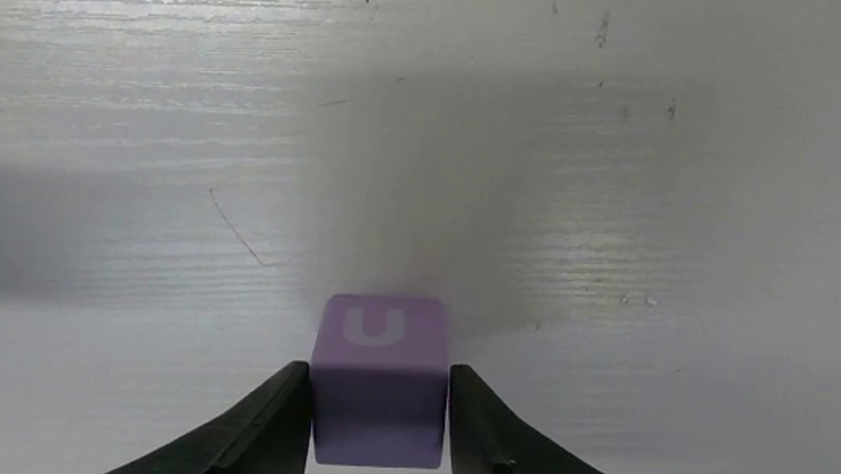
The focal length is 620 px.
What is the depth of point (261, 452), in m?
0.10
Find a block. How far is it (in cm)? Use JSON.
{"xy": [379, 359], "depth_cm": 13.3}
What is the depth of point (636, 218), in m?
0.14
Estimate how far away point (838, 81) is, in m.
0.13
